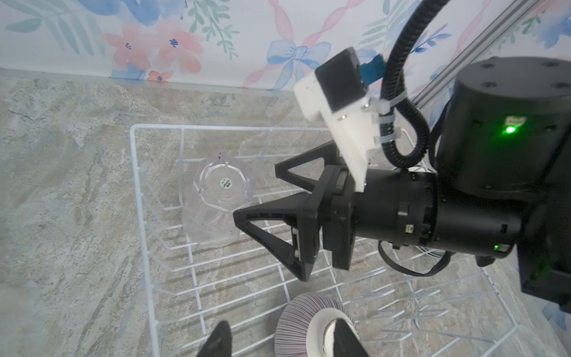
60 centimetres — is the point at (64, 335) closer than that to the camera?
Yes.
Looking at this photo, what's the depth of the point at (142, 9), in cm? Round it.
Roughly 36 centimetres.
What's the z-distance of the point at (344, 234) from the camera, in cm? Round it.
The point at (344, 234) sits about 18 centimetres away.
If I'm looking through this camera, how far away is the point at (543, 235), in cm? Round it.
Estimated at 15 centimetres.
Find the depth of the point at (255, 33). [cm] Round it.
Its depth is about 45 centimetres.
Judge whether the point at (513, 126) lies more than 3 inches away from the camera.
Yes.
